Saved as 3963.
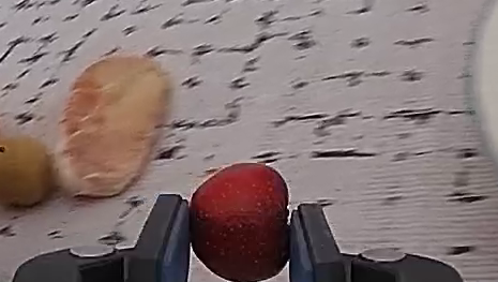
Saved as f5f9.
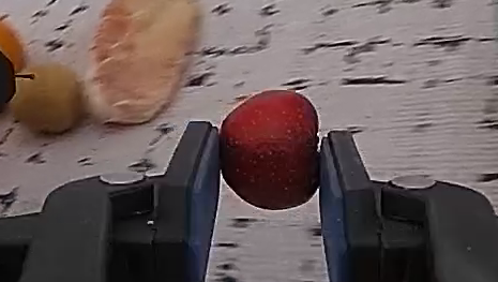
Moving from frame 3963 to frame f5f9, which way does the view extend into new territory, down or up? down
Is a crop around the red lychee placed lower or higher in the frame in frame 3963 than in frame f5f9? lower
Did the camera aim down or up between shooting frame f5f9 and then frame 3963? up
